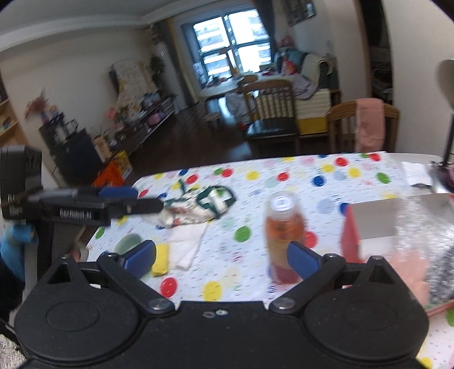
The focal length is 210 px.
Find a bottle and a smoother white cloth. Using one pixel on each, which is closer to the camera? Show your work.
Bottle: at (284, 222), depth ~ 27.2 cm
Smoother white cloth: at (185, 238), depth ~ 52.3 cm
Depths: 27.2 < 52.3
Answer: bottle
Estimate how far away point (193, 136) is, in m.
3.163
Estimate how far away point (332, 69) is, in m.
1.568
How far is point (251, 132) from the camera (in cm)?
168.4
